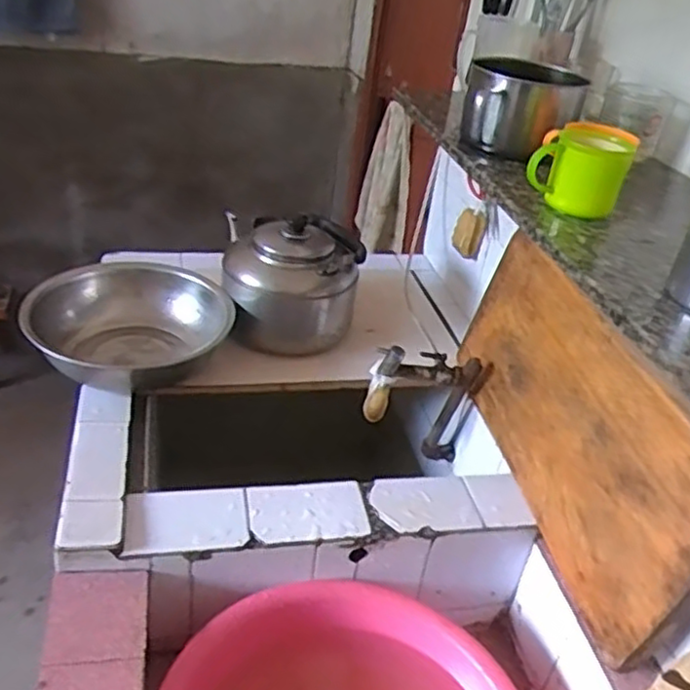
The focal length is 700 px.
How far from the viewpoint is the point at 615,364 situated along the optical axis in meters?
0.827

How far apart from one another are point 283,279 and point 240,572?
49.2cm

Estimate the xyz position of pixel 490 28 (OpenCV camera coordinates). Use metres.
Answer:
(0.207, -0.449, 0.995)

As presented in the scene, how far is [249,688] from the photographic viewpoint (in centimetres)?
83.0

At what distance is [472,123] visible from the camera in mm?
825

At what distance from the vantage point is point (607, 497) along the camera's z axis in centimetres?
82.2

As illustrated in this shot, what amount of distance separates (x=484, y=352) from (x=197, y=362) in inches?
17.87

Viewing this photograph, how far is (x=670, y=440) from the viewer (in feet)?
2.415

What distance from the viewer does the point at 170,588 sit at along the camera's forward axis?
86.7cm

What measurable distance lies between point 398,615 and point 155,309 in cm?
61.3

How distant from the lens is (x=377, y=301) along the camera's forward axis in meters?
1.290

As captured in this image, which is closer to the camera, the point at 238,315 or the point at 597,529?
the point at 597,529

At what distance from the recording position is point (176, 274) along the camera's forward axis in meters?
1.158

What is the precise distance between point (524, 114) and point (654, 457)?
0.431 meters

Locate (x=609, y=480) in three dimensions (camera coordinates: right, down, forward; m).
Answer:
(0.310, 0.159, 0.821)

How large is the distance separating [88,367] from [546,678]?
2.488 feet

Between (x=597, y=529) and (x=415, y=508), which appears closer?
(x=597, y=529)

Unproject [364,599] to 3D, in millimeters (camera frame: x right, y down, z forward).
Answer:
(26, 331, 910)

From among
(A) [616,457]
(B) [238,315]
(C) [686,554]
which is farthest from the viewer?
(B) [238,315]

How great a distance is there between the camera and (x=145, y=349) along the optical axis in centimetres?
114.6

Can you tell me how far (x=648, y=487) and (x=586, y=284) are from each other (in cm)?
30.0

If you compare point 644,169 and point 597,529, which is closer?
point 597,529

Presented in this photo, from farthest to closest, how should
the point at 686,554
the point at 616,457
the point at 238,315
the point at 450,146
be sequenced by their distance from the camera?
the point at 238,315, the point at 450,146, the point at 616,457, the point at 686,554
